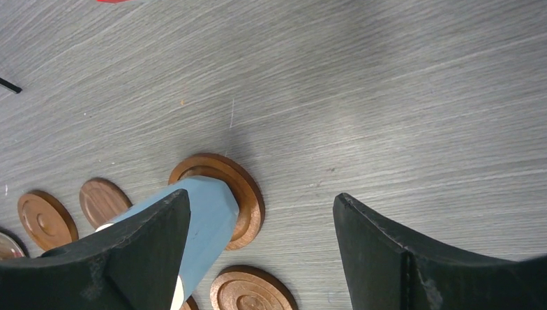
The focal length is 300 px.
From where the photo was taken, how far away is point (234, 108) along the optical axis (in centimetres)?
27.5

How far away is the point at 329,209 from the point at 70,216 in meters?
0.377

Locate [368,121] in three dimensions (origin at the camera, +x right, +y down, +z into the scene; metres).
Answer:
(0.074, -0.026, 0.239)

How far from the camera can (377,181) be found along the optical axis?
0.829ft

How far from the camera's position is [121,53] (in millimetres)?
296

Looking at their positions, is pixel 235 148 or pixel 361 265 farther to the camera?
pixel 235 148

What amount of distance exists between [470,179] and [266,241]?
194 mm

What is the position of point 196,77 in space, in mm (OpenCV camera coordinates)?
(-71, -71, 277)

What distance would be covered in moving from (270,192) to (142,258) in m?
0.205

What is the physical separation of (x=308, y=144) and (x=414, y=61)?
4.01 inches

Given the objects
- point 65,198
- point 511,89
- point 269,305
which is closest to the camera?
point 511,89

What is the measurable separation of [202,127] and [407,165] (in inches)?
7.32

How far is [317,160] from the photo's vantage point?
0.265 metres

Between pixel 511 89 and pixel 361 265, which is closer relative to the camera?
pixel 361 265

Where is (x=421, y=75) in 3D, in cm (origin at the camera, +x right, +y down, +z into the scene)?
(10.5, -5.6, 21.6)

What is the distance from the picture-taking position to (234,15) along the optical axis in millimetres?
246

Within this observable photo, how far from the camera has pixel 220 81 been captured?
27.0 cm

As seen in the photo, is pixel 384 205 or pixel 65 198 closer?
pixel 384 205

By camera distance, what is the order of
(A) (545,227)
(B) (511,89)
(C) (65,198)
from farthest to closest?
(C) (65,198) > (A) (545,227) > (B) (511,89)

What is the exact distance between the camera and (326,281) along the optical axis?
1.009 ft

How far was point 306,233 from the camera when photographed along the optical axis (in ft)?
0.969

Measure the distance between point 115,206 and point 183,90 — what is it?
7.52 inches

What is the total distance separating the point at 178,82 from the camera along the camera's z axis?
0.285 metres
